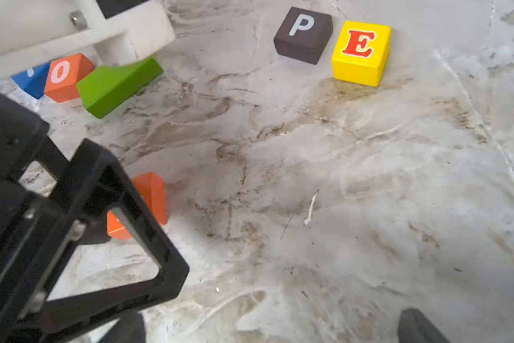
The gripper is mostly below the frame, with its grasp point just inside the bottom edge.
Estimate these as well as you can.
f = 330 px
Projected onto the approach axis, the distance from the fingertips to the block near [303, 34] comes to 16.0 cm.
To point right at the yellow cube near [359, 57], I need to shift 4.9 cm to the right and 4.1 cm up.
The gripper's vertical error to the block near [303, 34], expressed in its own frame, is 4.8 cm up.
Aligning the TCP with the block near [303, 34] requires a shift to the right.
